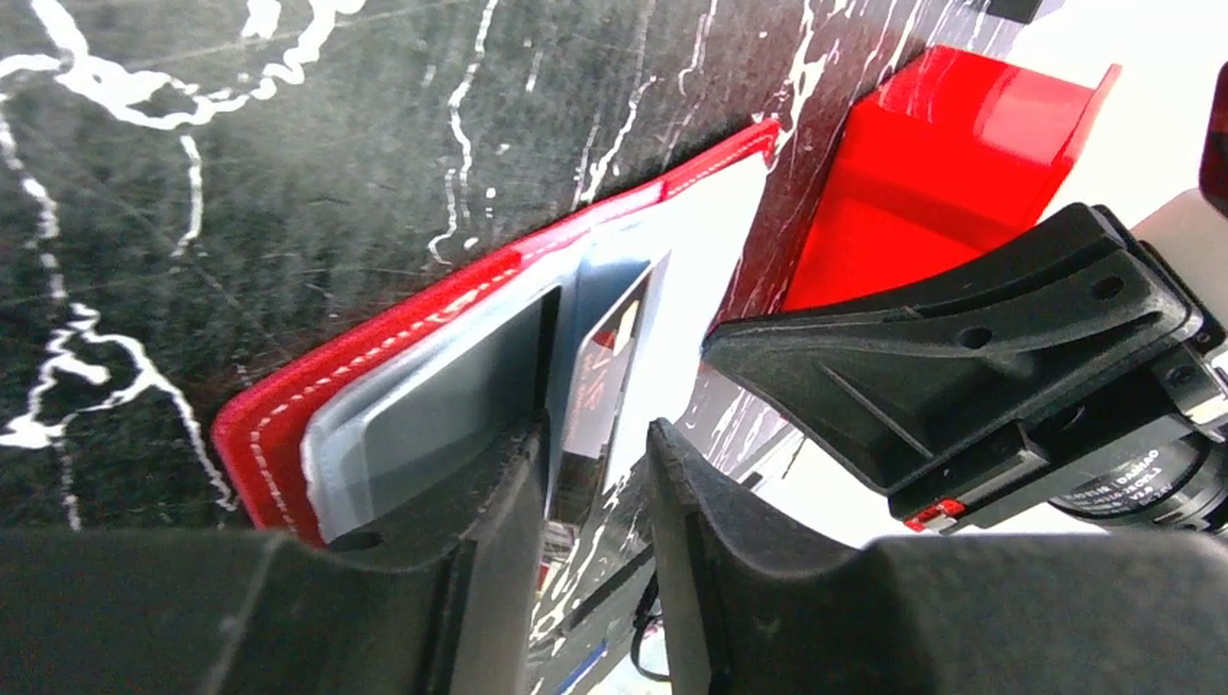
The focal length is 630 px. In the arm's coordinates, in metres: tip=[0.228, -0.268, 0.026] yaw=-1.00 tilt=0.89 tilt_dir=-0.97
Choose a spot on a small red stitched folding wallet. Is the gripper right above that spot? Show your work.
Small red stitched folding wallet: pixel (662, 232)
Going straight down, the gripper lands at: (575, 416)
Offset right in the image ≈ 0.038 m
Offset up in the image ≈ 0.030 m
Image right, in the arm's axes = (cos(yaw), sin(yaw)) = (cos(-1.00), sin(-1.00)) = (0.540, -0.841)
Image up, in the arm's axes = (-sin(yaw), cos(yaw)) = (0.841, 0.540)
Move = offset right * image right + offset up * image up = 0.038 * (0.540, -0.841) + 0.030 * (0.841, 0.540) = (0.046, -0.016) m
Target = tip + move = (0.228, -0.268) + (0.046, -0.016) = (0.274, -0.284) m
Distance to move = sqrt(0.046^2 + (-0.016)^2) = 0.049 m
Lined up (within 0.02 m)? 0.049 >= 0.02, so no
